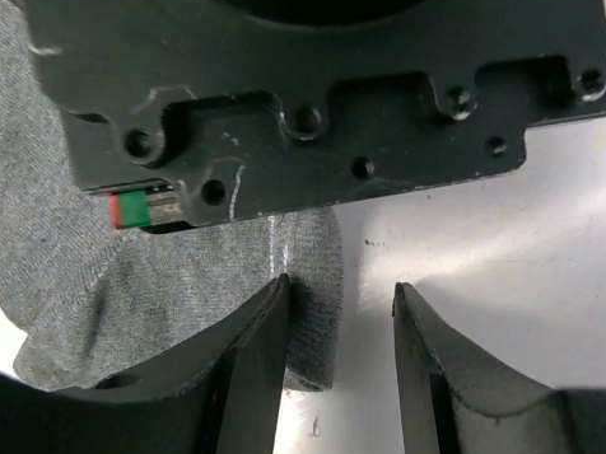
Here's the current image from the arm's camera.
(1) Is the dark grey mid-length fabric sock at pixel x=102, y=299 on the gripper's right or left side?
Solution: left
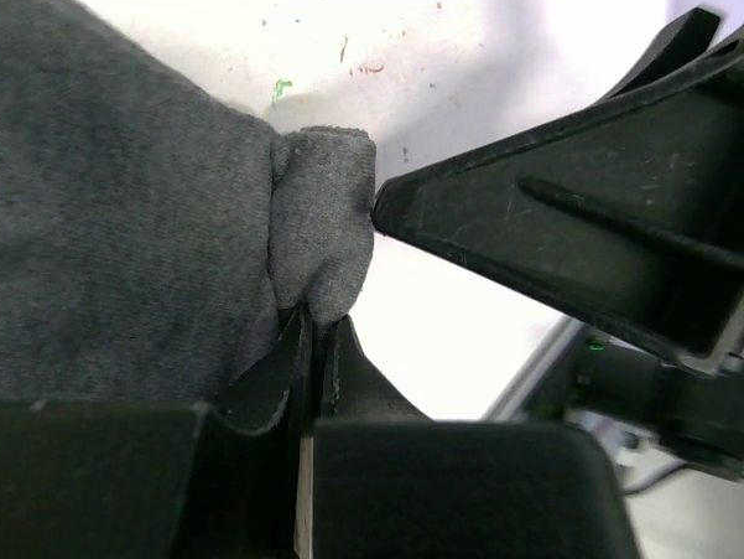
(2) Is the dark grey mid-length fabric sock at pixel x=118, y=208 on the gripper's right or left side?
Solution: left
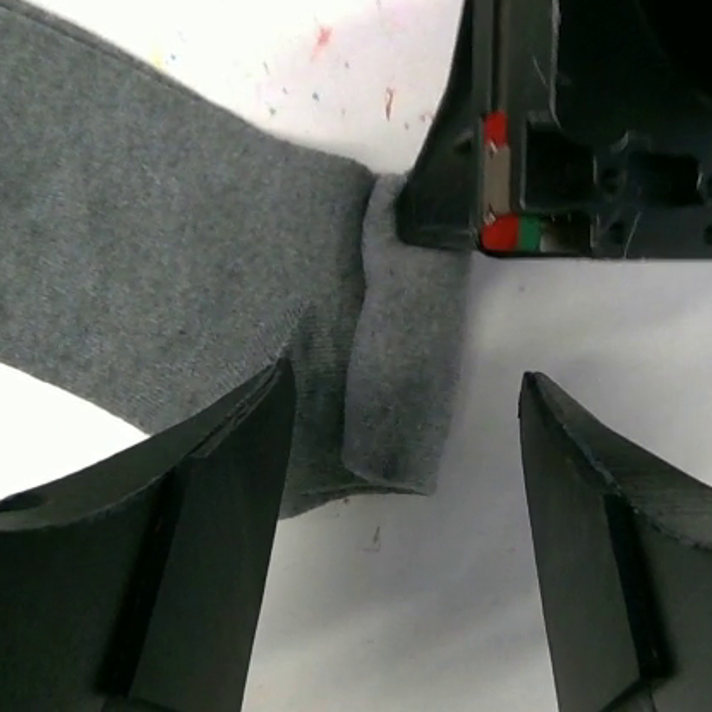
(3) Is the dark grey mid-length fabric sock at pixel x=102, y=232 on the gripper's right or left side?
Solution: left
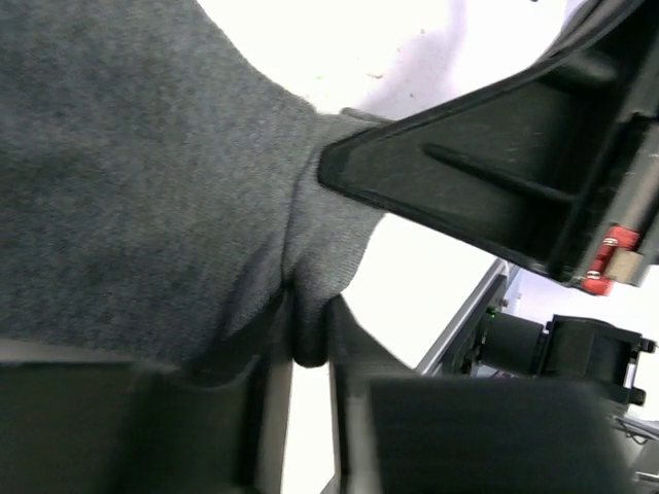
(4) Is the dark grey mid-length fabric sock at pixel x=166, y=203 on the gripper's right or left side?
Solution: left
